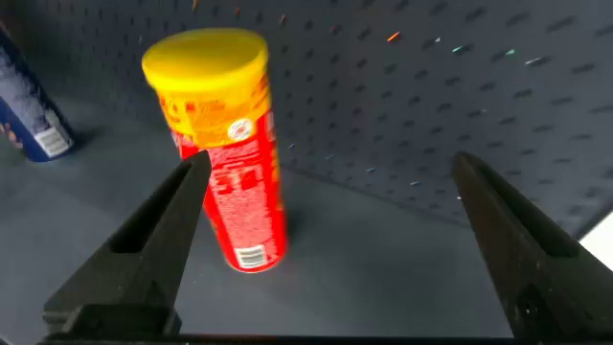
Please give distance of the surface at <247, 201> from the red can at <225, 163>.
41 millimetres.
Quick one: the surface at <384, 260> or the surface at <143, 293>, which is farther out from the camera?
The surface at <384, 260>.
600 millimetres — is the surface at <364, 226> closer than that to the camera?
Yes.
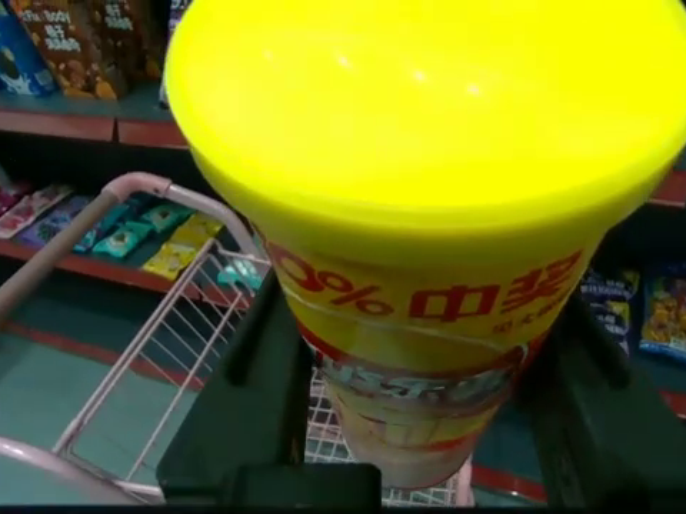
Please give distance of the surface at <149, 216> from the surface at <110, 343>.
586 millimetres.
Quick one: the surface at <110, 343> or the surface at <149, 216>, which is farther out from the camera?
The surface at <110, 343>.
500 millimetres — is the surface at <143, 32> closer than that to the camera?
No.
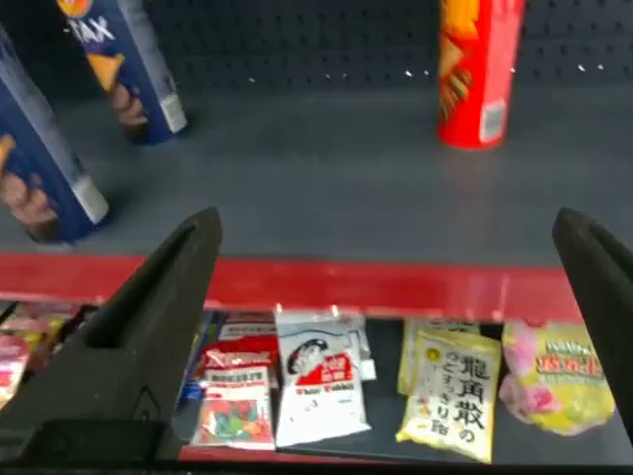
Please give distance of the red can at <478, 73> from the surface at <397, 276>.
188 millimetres.
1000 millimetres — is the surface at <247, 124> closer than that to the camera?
Yes.
